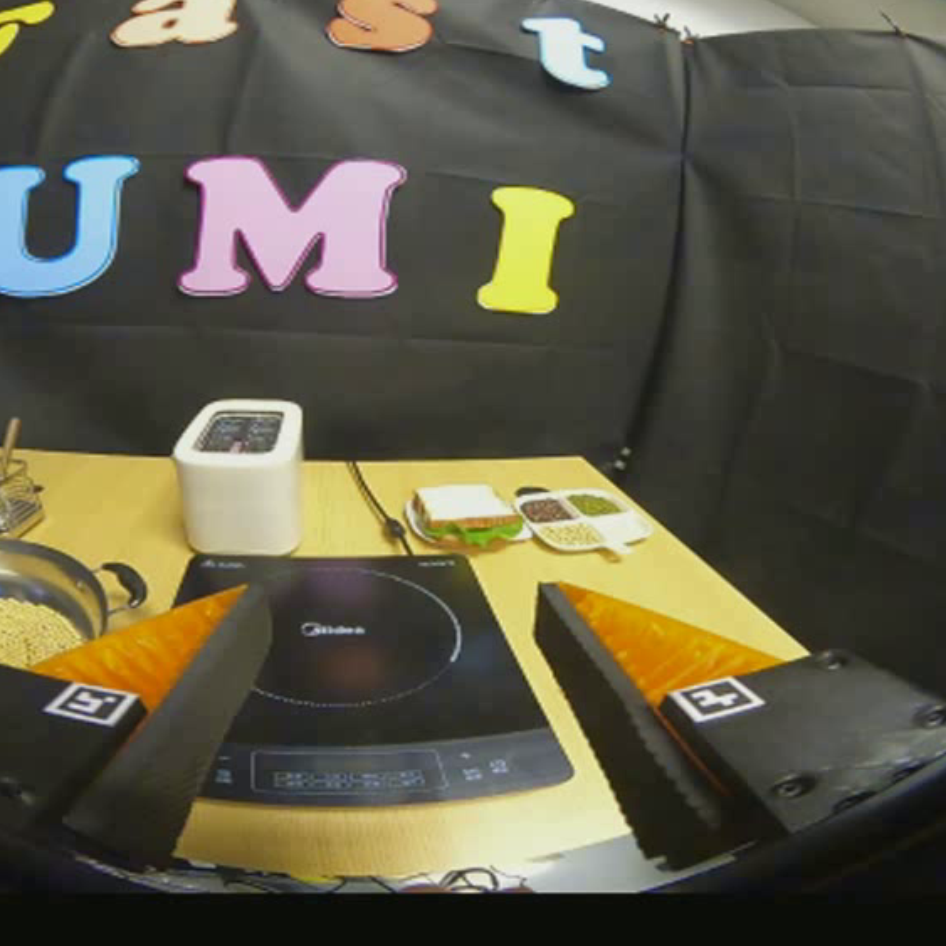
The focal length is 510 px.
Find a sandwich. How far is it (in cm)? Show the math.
Location: (461, 516)
Endpoints: (412, 515), (518, 515)
Size in pixels = 518 - 412 = 106 px
Physical size ≈ 12.2 cm
Distance from the camera = focal length * physical size / size in pixels = 510 * 12.2 / 106 = 58.7 cm
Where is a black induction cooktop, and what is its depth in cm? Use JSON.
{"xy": [394, 718], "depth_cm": 28.6}
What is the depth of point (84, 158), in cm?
63.7
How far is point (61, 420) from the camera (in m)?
0.81
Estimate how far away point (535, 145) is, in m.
0.78
